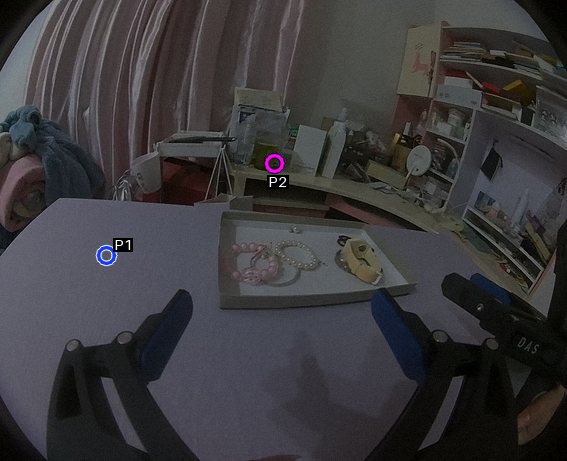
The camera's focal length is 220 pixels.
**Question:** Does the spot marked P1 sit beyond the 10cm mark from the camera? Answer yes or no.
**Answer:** yes

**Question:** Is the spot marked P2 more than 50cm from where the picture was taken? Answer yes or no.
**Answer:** yes

